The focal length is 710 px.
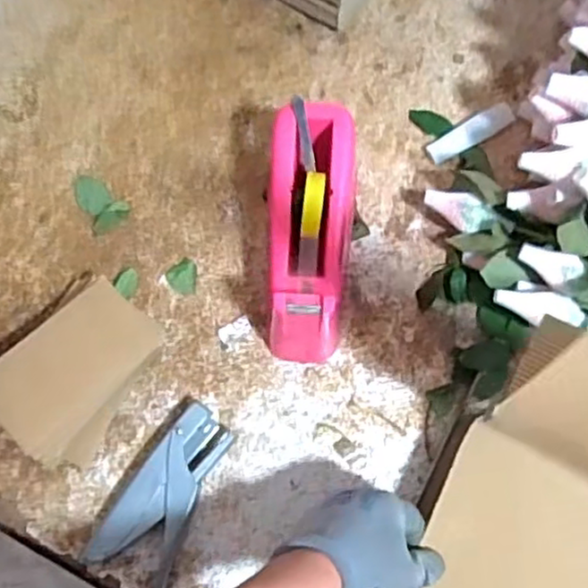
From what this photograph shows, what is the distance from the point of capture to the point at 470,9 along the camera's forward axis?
0.73 m

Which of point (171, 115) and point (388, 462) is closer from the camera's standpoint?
point (388, 462)

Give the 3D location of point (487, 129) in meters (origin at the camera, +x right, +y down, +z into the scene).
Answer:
(0.188, -0.160, 0.685)

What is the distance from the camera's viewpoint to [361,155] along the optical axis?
69.3cm

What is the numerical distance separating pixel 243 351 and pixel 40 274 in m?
0.20

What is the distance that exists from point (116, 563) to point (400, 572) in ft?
0.80

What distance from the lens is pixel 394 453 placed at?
2.007 feet

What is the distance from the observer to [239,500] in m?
0.60

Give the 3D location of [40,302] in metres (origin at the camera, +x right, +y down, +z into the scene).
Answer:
(-0.230, 0.008, 0.651)

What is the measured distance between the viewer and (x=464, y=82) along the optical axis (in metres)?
0.71

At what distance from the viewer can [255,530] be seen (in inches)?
23.34

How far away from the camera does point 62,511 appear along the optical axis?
0.59 m

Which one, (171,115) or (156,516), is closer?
(156,516)

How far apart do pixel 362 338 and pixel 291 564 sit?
24.3 centimetres

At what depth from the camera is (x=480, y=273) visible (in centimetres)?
60.9

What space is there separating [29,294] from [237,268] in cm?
19.1

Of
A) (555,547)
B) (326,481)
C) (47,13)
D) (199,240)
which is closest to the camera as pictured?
(555,547)

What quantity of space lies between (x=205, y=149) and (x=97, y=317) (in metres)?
0.20

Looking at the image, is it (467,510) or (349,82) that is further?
(349,82)

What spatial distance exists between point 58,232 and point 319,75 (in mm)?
298

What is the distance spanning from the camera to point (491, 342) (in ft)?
2.03

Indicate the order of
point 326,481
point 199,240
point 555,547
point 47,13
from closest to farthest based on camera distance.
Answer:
point 555,547 < point 326,481 < point 199,240 < point 47,13

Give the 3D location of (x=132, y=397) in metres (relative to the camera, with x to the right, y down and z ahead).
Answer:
(-0.141, 0.091, 0.626)
